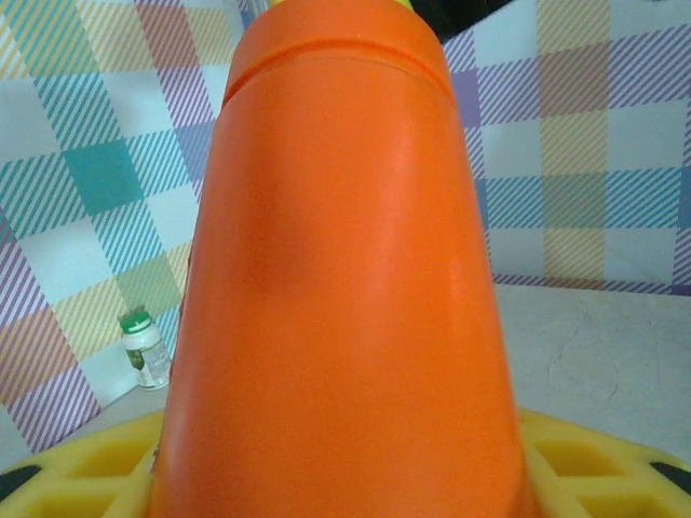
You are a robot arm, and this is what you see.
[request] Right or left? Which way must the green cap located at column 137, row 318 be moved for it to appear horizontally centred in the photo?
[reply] Right
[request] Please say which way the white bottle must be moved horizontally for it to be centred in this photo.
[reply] Right
